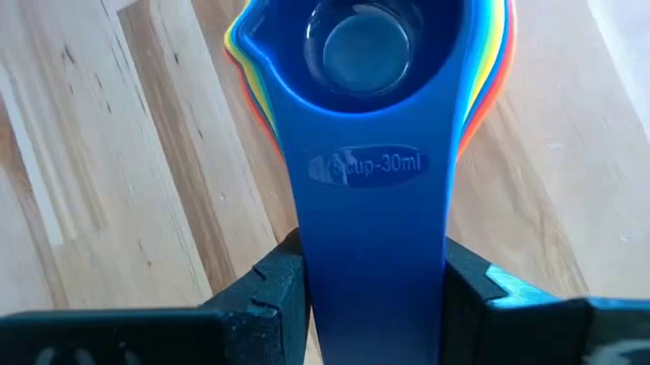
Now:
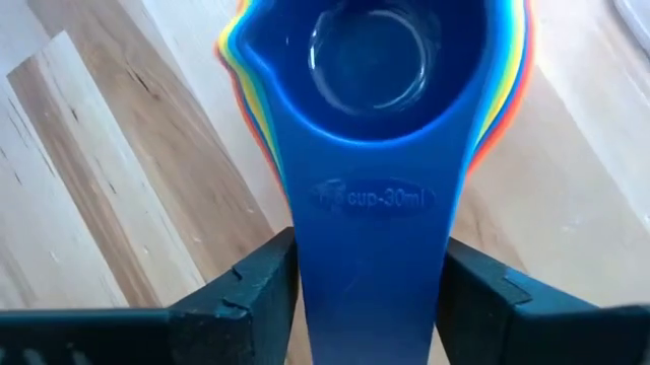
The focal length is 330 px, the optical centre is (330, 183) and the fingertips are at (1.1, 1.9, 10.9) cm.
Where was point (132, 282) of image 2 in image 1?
[204, 227]
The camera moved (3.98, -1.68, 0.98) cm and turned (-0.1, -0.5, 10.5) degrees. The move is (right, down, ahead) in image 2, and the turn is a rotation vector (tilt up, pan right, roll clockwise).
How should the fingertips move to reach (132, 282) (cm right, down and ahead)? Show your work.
Same point in image 1: (204, 227)
Lens distortion: small
With the camera's turn undone = (204, 227) rotated by (0.1, 0.5, -10.5) degrees = (217, 248)
Shift in x = 217 - 132 = 85 px
Pixels from centre = 217 - 330 = -113 px
Depth = (focal length · move right - pixels from centre · move ahead) / shift = (330 · 3.98 - (-113) · 0.98) / 85 = (1313.4 - (-110.74)) / 85 = 1424.14 / 85 = 16.8 cm
Right of the camera ≈ -10.3 cm
Down from the camera ≈ 5.1 cm
From the fingertips = (right, down, depth) - fingertips = (-10.3, 5.1, 16.8) - (1.1, 1.9, 10.9) = (-11.4, 3.2, 5.9) cm
Between the fingers? no
